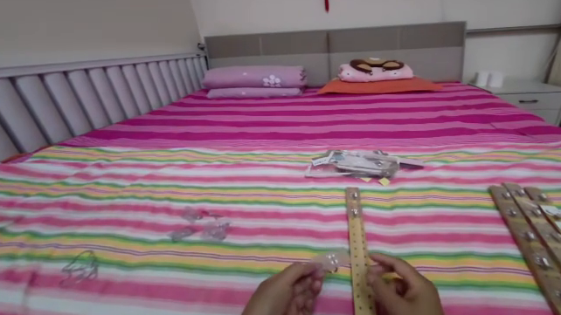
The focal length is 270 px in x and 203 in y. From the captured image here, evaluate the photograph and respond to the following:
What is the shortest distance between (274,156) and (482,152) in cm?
67.1

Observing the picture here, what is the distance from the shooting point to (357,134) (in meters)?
1.07

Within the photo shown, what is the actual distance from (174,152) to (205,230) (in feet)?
1.82

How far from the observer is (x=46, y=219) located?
79.7 cm

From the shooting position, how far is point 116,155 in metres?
1.13

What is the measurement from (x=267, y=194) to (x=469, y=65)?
87.04 inches

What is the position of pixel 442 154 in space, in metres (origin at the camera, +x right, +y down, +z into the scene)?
(0.508, -0.009, 0.818)

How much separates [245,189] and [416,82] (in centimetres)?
145.1

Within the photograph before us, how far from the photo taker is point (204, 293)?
1.735 feet

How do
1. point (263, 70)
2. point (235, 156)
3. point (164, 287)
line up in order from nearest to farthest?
point (164, 287)
point (235, 156)
point (263, 70)

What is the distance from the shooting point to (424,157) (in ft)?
2.64

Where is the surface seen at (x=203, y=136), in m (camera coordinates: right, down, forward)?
(-0.334, -0.132, 1.260)

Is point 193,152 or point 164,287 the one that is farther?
point 193,152

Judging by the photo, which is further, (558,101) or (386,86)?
(558,101)

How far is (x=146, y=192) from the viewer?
85.1cm

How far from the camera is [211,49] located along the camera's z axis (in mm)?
2286

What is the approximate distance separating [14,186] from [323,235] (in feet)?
3.24

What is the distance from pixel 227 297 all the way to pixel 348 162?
0.45 metres

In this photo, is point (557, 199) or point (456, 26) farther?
point (456, 26)

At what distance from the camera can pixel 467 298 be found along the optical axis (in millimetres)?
433

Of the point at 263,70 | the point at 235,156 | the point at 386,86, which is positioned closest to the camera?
the point at 235,156

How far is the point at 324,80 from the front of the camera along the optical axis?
2.08 metres

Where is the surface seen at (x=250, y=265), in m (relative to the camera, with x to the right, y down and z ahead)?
(-0.048, 0.246, 0.557)
